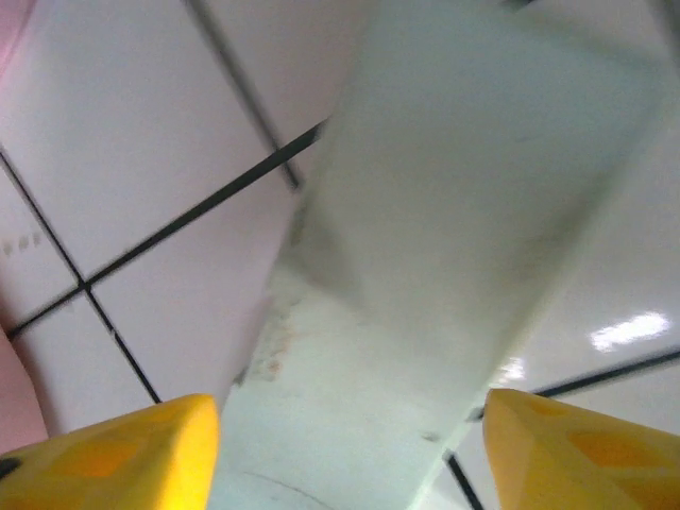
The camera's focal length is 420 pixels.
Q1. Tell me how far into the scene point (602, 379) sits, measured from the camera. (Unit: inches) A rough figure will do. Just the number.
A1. 5

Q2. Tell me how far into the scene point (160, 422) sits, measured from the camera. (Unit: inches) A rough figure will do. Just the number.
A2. 3

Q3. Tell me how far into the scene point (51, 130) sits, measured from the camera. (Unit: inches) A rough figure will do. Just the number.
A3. 6

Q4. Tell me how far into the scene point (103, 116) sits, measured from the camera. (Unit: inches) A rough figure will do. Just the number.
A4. 6

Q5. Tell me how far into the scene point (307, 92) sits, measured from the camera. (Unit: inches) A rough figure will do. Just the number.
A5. 5

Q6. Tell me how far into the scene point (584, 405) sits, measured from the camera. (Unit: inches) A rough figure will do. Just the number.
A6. 5

